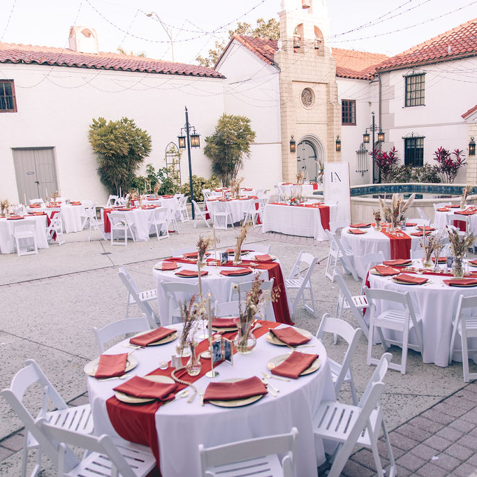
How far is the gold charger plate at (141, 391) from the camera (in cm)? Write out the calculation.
Endpoints: (114, 391), (176, 388)
Actual size ≈ 37.2 cm
Size in the image = √((176 - 114)² + (391 - 388)²) = 62 px
Focal length ≈ 480 px
Depth = focal length × actual size / size in the image = 480 × 37.2 / 62 = 288.0 cm
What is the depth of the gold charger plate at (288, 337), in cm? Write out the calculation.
Endpoints: (267, 333), (310, 340)
Actual size ≈ 33.8 cm
Size in the image = √((310 - 267)² + (340 - 333)²) = 44 px
Depth = focal length × actual size / size in the image = 480 × 33.8 / 44 = 368.7 cm
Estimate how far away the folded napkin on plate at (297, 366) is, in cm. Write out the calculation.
Endpoints: (270, 372), (318, 355)
Actual size ≈ 33.9 cm
Size in the image = √((318 - 270)² + (372 - 355)²) = 51 px
Depth = focal length × actual size / size in the image = 480 × 33.9 / 51 = 319.1 cm
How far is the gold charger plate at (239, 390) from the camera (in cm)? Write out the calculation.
Endpoints: (203, 397), (267, 389)
Actual size ≈ 37.6 cm
Size in the image = √((267 - 203)² + (397 - 389)²) = 64 px
Depth = focal length × actual size / size in the image = 480 × 37.6 / 64 = 282.0 cm
